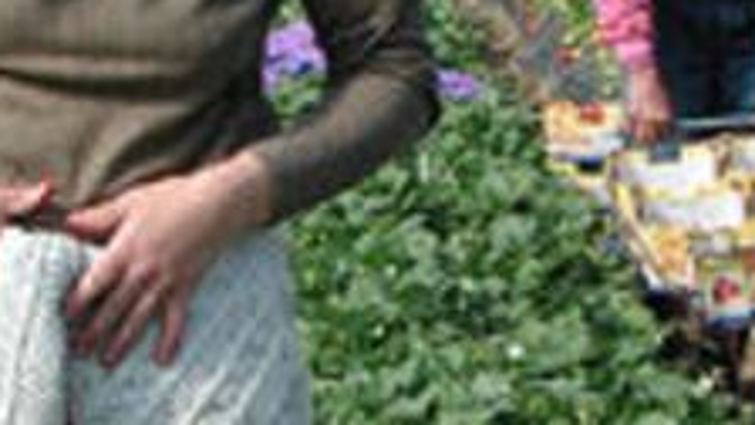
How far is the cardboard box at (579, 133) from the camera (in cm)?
702.3
